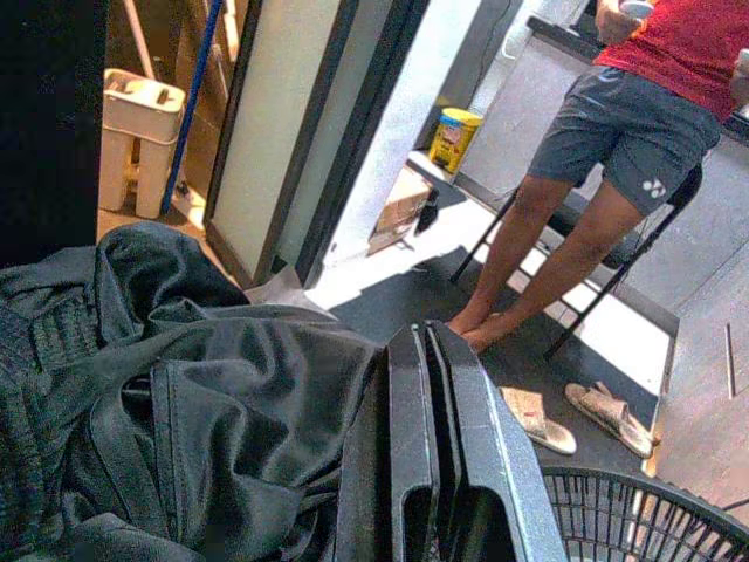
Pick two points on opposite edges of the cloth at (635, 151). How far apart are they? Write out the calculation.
Actual size ≈ 32.6 cm
Edge pixels: (560, 111), (685, 177)
Size in pixels = √((685 − 560)² + (177 − 111)²) = 141 px
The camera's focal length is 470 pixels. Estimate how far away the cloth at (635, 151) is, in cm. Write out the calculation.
Distance from the camera = focal length × actual size / size in pixels = 470 × 32.6 / 141 = 108.7 cm
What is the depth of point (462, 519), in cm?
6.8
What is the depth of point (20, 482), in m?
0.249
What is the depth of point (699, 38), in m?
0.952
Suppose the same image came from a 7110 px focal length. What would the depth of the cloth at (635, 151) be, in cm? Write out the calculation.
Distance from the camera = focal length × actual size / size in pixels = 7110 × 32.6 / 141 = 1643.9 cm
